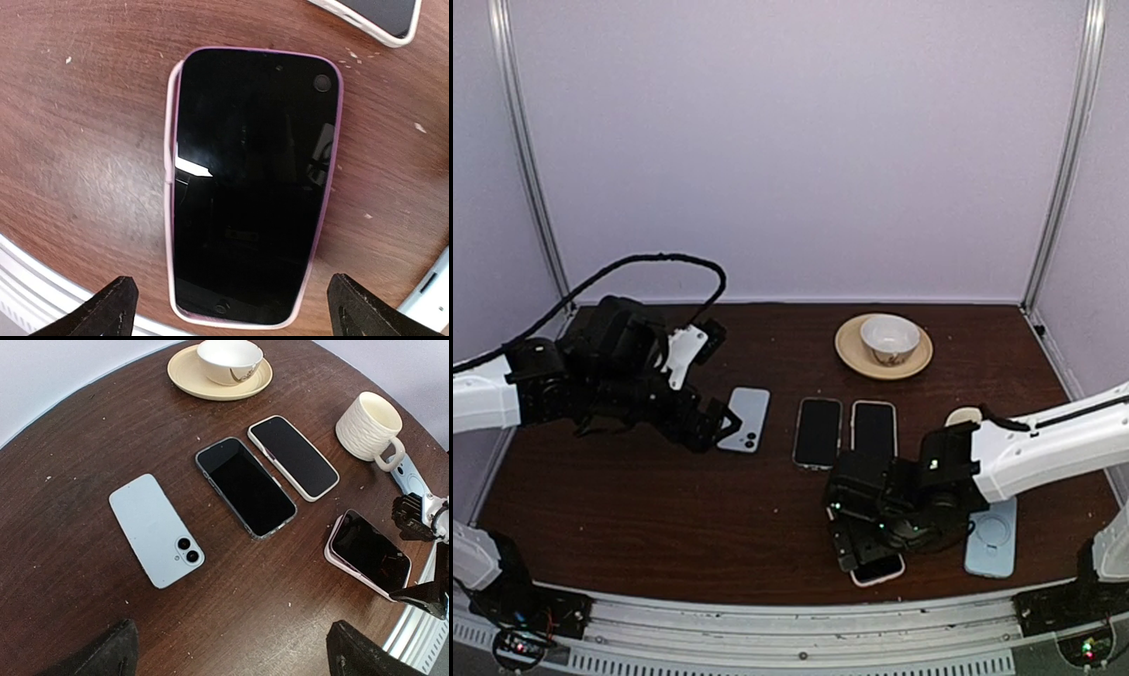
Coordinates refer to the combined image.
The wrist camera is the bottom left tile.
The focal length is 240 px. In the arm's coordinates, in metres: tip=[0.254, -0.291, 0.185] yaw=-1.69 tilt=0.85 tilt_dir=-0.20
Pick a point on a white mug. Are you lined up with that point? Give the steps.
White mug: pixel (368, 424)
Spot straight below the gripper: (217, 624)
Offset right in the picture ≈ 0.218 m
Offset up in the picture ≈ 0.265 m
Picture right, in the arm's axes = (cos(yaw), sin(yaw)) = (cos(-1.69), sin(-1.69)) = (-0.119, -0.993)
Picture up, in the arm's axes = (-sin(yaw), cos(yaw)) = (0.993, -0.119)
Move = offset right × picture right + offset up × picture up = 0.218 × (-0.119, -0.993) + 0.265 × (0.993, -0.119) = (0.237, -0.248) m
New position = tip + move = (0.254, -0.291) + (0.237, -0.248) = (0.491, -0.539) m
Distance to move = √(0.237² + (-0.248)²) = 0.343 m
Lined up (within 0.02 m)? 0.343 ≥ 0.02, so no
